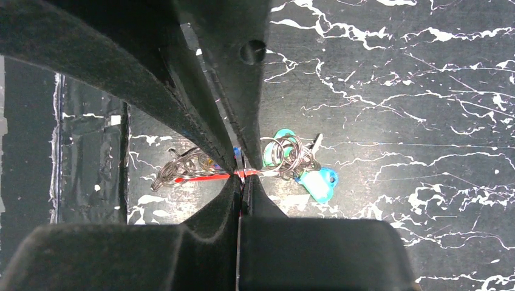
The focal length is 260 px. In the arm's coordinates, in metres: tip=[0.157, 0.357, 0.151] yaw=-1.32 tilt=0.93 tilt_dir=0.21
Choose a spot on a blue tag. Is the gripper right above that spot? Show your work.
Blue tag: at (319, 181)
Where the gripper would land: (243, 172)
Offset right in the image ~ 0.080 m
Offset up in the image ~ -0.011 m
Image right, in the arm's axes = (cos(yaw), sin(yaw)) = (cos(-1.32), sin(-1.32)) = (0.248, -0.969)
Image up, in the arm's axes = (-sin(yaw), cos(yaw)) = (0.969, 0.248)
Move = offset right * image right + offset up * image up = 0.080 * (0.248, -0.969) + (-0.011) * (0.969, 0.248) = (0.009, -0.080) m
Target = tip + move = (0.157, 0.357) + (0.009, -0.080) = (0.166, 0.277) m
Distance to move = sqrt(0.009**2 + (-0.080)**2) = 0.081 m
Lined up (within 0.02 m)? 0.081 >= 0.02, so no
